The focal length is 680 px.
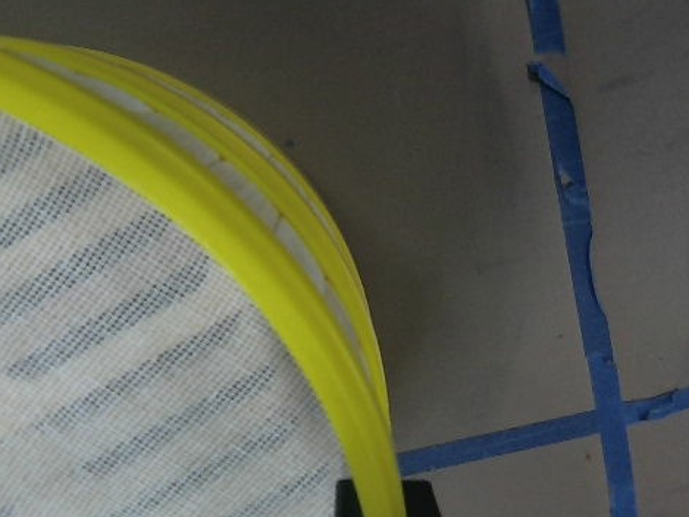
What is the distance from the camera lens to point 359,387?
4.68 inches

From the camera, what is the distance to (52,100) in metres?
0.105

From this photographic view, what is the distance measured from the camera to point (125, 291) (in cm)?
14.6

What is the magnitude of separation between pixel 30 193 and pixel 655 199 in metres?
0.198

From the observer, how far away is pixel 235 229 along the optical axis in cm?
11.0

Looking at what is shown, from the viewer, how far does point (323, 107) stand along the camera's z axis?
0.748ft

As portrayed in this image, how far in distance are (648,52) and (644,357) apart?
0.350ft

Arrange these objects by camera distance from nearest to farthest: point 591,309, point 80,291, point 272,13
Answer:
point 80,291 < point 272,13 < point 591,309

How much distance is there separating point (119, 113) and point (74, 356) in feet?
0.213

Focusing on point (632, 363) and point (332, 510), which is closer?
point (332, 510)

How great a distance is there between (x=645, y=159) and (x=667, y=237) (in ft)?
0.095

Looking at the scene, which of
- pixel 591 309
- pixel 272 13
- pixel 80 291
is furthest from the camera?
pixel 591 309

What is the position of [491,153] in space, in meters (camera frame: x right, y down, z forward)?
(0.049, -0.035, 0.233)

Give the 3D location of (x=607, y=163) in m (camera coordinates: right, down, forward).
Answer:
(0.089, -0.032, 0.235)

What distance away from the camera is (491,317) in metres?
0.245

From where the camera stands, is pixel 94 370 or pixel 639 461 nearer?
pixel 94 370

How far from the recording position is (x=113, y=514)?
15.7cm

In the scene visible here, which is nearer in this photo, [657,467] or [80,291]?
[80,291]

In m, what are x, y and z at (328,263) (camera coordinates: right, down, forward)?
(-0.004, 0.001, 0.154)

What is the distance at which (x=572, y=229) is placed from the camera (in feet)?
0.785

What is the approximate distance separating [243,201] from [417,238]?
13.1 centimetres

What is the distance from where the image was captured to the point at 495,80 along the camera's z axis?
0.747 feet

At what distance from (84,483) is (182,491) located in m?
0.023
